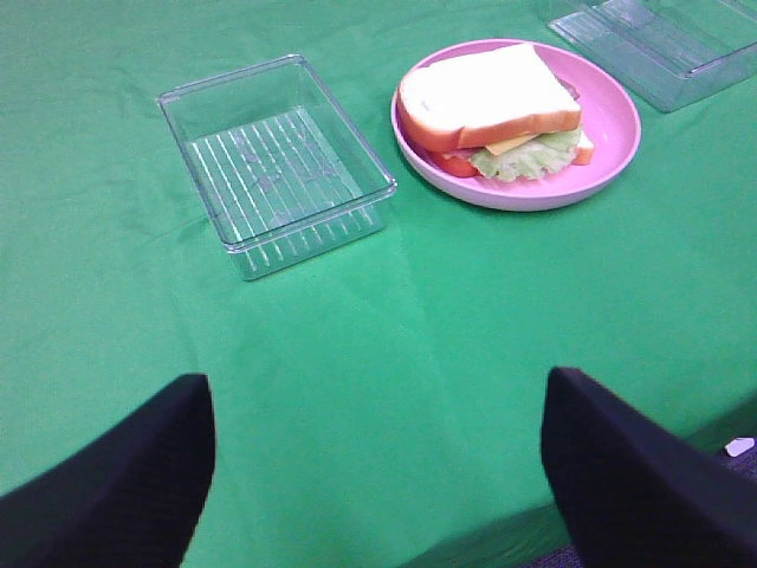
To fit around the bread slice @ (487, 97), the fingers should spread 133 mm.
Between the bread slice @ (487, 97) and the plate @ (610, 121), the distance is 126 mm.
